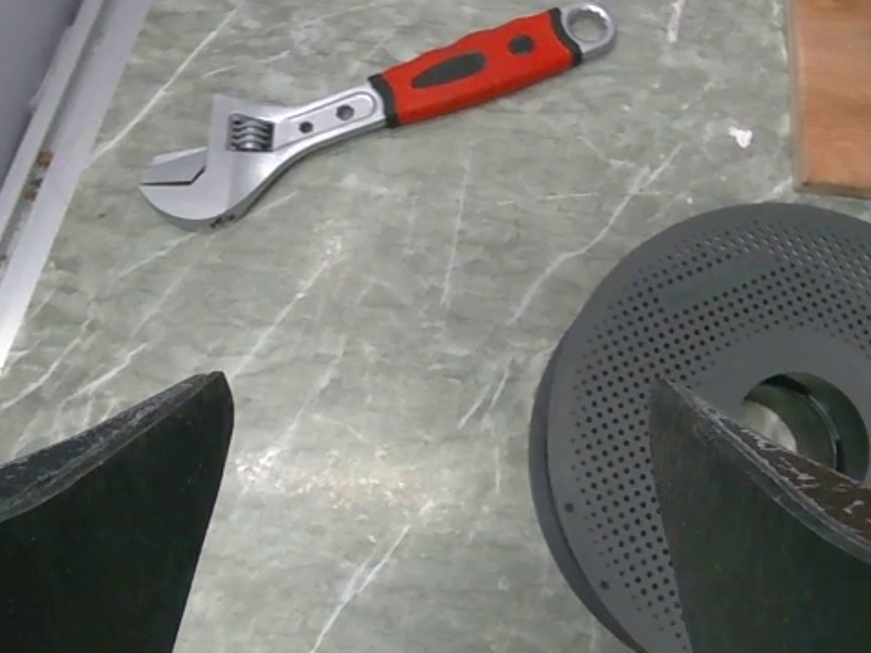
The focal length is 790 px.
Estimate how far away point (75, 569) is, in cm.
9.2
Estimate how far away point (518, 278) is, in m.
0.387
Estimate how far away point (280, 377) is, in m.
0.368
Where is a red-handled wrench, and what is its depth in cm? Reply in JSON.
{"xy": [204, 183], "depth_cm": 38.3}
